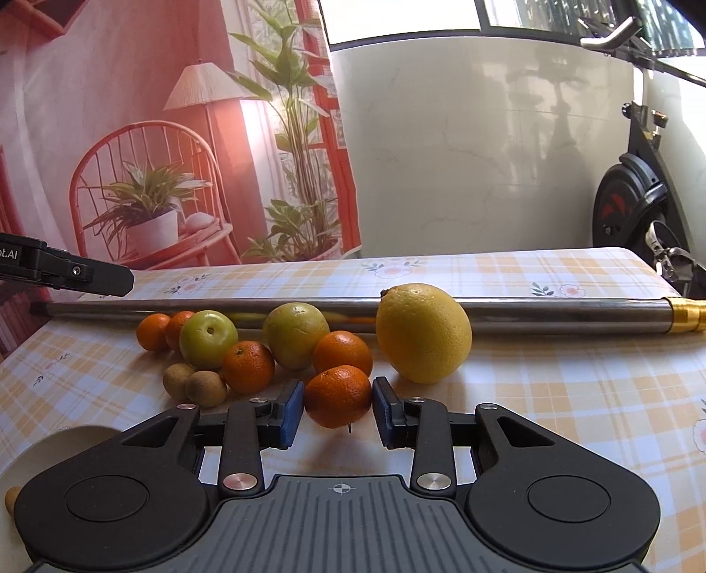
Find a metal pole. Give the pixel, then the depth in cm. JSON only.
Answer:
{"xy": [552, 311], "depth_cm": 19.7}

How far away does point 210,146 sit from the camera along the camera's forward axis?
29.40 inches

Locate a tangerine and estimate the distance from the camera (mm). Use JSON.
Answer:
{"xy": [338, 396], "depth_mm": 134}

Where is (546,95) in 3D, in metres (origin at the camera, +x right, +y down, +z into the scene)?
(0.790, -0.809, 0.864)

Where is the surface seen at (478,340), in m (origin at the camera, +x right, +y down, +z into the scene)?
(0.101, 0.023, 0.223)

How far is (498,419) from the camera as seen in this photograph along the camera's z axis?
7.9 centimetres

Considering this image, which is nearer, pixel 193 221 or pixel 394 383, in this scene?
pixel 394 383

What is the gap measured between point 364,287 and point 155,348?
21.3 centimetres

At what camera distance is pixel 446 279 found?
1.032 ft

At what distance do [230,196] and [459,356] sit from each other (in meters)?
0.83

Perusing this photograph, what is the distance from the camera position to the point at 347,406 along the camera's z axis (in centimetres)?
13.4

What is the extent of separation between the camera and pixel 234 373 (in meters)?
0.21

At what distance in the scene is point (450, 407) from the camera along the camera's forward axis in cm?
17.8

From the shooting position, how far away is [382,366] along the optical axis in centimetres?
22.0

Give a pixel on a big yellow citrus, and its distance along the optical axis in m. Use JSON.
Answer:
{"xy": [422, 332], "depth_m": 0.175}

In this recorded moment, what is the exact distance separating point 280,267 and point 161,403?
0.24m

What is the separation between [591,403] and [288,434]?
0.576 feet

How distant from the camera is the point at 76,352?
1.026 feet

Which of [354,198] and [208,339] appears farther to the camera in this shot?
[354,198]

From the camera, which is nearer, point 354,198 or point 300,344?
point 300,344
